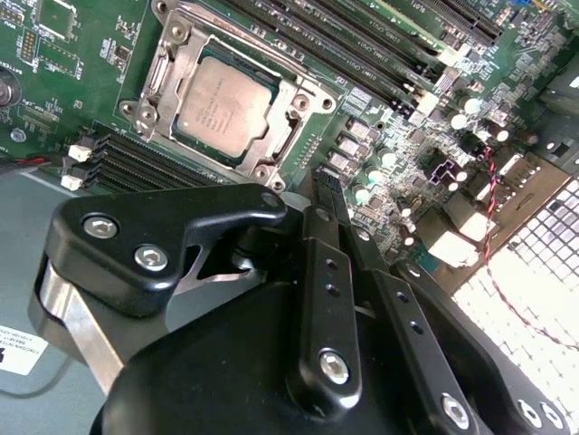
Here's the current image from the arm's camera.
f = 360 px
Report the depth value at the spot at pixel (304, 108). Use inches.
7.4

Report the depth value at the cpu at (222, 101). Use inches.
7.3

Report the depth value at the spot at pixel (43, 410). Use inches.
5.0

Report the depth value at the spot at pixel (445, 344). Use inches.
3.9

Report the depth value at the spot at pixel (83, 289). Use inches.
2.8

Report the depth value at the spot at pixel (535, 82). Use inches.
7.3

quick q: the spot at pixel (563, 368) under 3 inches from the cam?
nope

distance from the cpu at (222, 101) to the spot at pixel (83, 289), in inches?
5.3

